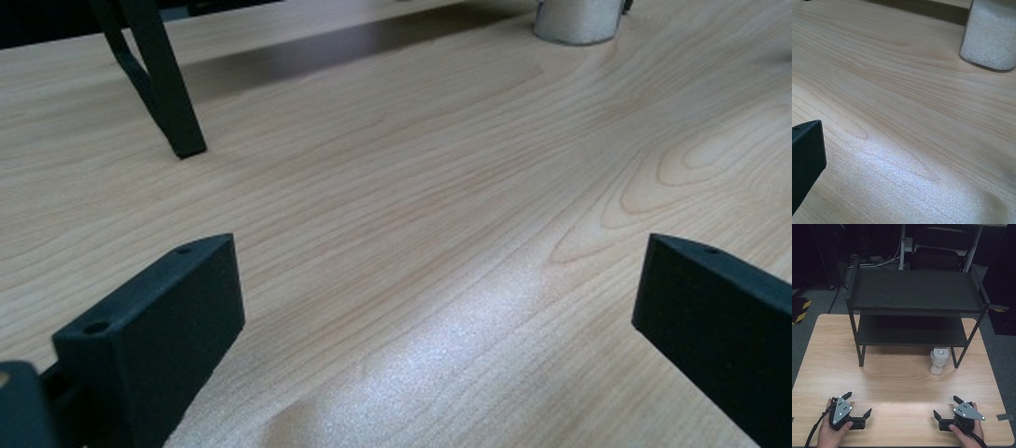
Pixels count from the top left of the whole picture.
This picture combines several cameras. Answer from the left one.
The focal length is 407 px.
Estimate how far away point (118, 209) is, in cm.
24.0
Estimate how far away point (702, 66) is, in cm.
38.0
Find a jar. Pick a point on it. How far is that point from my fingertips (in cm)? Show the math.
Where the fingertips would meet: pixel (430, 251), depth ≈ 11.4 cm
Jar: pixel (578, 19), depth ≈ 42.4 cm
Ahead = object depth − fingertip depth = 42.4 − 11.4 = 31.0 cm
Right of the fingertips ≈ 18.2 cm
Down from the fingertips ≈ -22.3 cm
Total distance = √(ahead² + right² + down²) = √(31.0² + 18.2² + (-22.3)²) = 42.3 cm
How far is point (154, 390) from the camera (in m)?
0.063
